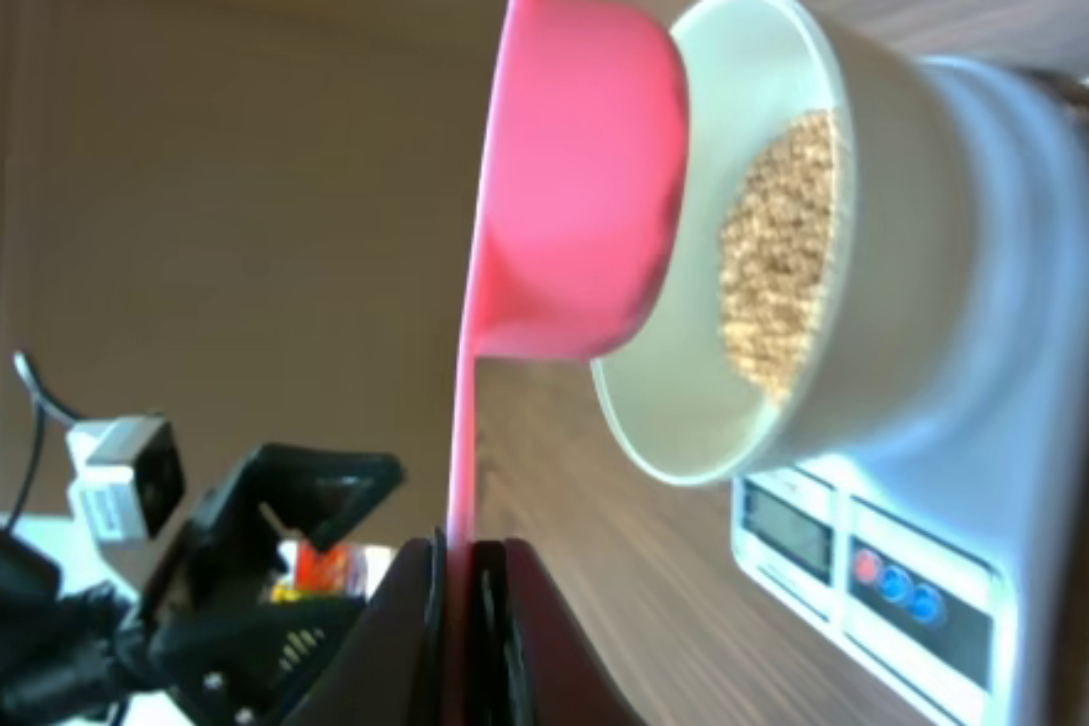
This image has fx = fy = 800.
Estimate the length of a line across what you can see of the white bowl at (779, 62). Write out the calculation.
True size ≈ 12.8 cm
Opposite edges: (746, 471), (851, 31)
Size in pixels = sqrt((851 - 746)^2 + (471 - 31)^2) = 452 px
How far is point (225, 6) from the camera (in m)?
0.99
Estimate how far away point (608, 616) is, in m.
0.55
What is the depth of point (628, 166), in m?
0.12
